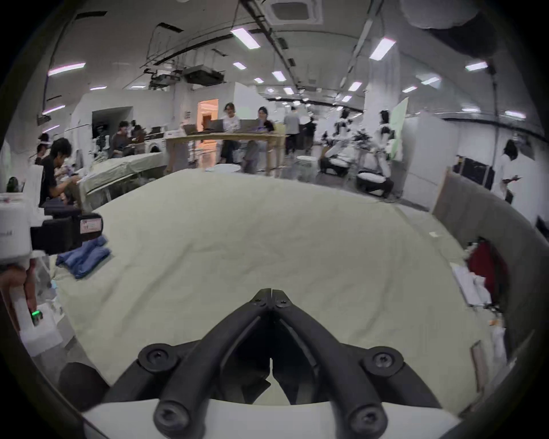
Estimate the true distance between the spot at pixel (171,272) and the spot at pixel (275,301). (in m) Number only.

0.350

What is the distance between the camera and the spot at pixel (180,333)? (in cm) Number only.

21.1

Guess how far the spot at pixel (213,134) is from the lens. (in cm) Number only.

175.0

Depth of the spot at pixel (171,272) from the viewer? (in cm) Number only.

32.6

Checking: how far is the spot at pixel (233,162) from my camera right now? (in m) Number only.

2.604

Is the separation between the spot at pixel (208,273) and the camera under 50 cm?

Yes.

